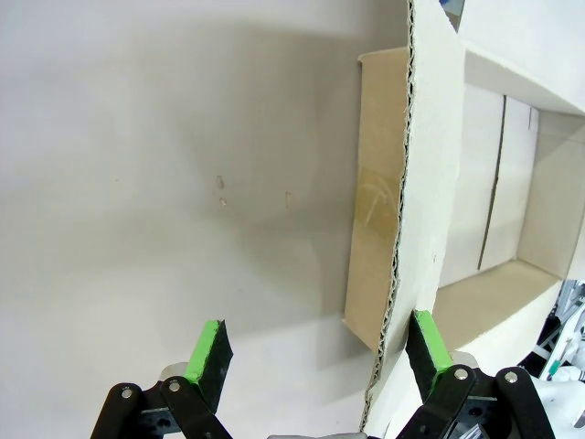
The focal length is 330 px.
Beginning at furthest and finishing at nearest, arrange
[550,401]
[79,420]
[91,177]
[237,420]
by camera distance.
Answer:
1. [550,401]
2. [237,420]
3. [79,420]
4. [91,177]

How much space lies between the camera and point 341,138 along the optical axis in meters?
0.263

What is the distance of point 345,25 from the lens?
0.761 ft

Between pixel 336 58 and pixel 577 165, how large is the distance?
14.93 inches

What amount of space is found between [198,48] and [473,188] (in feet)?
1.071

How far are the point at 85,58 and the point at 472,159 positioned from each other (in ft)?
1.249

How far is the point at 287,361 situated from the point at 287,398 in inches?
2.30

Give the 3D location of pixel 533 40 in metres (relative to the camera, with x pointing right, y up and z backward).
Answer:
(0.196, 0.150, -0.189)

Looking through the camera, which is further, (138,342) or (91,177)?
(138,342)

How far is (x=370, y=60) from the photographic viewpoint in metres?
0.236

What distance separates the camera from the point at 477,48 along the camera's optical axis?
6.84 inches

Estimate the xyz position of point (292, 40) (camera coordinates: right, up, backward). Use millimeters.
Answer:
(0, 136, -221)

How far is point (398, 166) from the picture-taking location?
0.737ft

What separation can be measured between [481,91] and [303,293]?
29.6cm

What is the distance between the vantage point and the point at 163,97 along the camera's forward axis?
198mm

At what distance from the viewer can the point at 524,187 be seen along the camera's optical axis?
41.1cm

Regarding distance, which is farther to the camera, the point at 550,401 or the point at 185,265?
the point at 550,401

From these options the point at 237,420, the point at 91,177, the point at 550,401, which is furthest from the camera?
the point at 550,401

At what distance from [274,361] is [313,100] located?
0.241 metres

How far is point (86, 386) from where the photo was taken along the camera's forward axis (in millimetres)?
232

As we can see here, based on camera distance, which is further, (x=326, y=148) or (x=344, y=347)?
(x=344, y=347)

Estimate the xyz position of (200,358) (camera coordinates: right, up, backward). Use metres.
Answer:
(-0.034, -0.049, -0.112)

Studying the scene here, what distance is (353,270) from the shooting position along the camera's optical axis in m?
0.301
